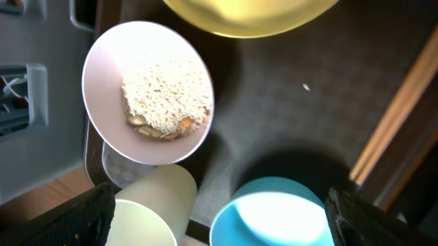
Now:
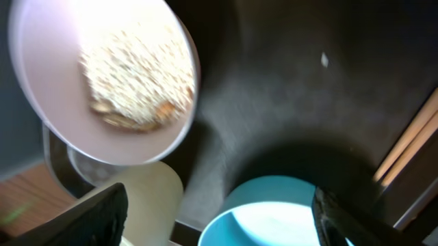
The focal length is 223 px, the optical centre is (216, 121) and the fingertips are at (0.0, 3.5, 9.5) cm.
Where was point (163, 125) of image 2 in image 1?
[183, 135]
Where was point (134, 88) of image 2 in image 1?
[163, 106]
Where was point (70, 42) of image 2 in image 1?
[116, 73]
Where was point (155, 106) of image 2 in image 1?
[178, 121]
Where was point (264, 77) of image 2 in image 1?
[262, 99]
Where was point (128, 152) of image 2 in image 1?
[156, 155]
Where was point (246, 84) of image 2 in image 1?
[248, 105]
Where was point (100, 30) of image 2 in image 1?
[140, 64]
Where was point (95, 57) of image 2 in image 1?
[134, 83]
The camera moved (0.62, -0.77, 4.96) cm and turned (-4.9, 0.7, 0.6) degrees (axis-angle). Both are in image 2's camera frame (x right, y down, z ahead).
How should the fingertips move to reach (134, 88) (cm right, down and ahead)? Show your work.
Match in image 1: (163, 106)
Lens distortion: small
Without the rotation = (163, 106) rotated by (4.9, -0.7, -0.6) degrees = (159, 87)
Parallax in x = 159 − 134 = 25 px
Pixels from centre = 159 − 216 = -57 px
Depth = (focal length × move right − pixels from centre × move ahead) ÷ parallax = (223 × 0.62 − (-57) × 4.96) ÷ 25 = (138.26 − (-282.72)) ÷ 25 = 420.98 ÷ 25 = 16.8 cm
Right of the camera ≈ -6.3 cm
Down from the camera ≈ -2.6 cm
Offset = (right, down, depth) − fingertips = (-6.3, -2.6, 16.8) − (0.0, 3.5, 9.5) = (-6.3, -6.1, 7.3) cm
Between the fingers? no
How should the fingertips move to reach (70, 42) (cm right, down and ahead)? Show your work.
Match in image 1: (116, 73)
Lens distortion: small
Without the rotation = (116, 73) rotated by (4.9, -0.7, -0.6) degrees = (110, 53)
Parallax in x = 110 − 70 = 40 px
Pixels from centre = 110 − 216 = -106 px
Depth = (focal length × move right − pixels from centre × move ahead) ÷ parallax = (223 × 0.62 − (-106) × 4.96) ÷ 40 = (138.26 − (-525.76)) ÷ 40 = 664.02 ÷ 40 = 16.6 cm
Right of the camera ≈ -11.1 cm
Down from the camera ≈ -6.0 cm
Offset = (right, down, depth) − fingertips = (-11.1, -6.0, 16.6) − (0.0, 3.5, 9.5) = (-11.1, -9.5, 7.1) cm
Between the fingers? no
